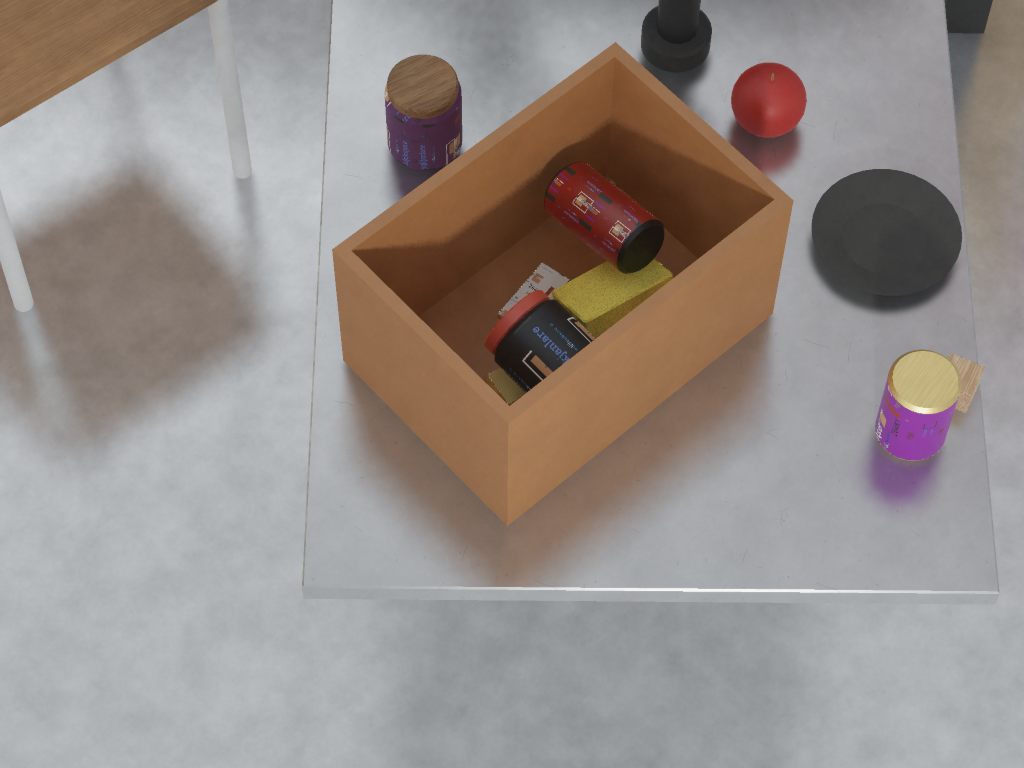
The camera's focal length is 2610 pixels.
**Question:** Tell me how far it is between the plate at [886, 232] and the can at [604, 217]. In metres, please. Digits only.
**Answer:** 0.35

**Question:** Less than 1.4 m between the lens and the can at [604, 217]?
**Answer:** no

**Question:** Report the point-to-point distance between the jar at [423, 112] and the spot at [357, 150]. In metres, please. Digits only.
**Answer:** 0.14

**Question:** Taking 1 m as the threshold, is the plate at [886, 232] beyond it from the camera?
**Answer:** yes

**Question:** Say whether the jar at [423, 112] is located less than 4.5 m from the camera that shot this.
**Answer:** yes

